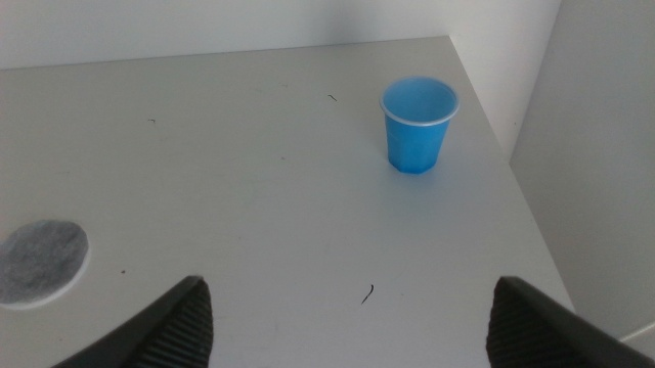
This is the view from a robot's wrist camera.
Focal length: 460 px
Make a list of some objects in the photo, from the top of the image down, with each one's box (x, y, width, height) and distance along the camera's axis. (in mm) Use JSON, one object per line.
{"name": "blue plastic cup", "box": [380, 77, 80, 97], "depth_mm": 467}
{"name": "gray round disc", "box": [0, 221, 88, 84], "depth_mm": 416}

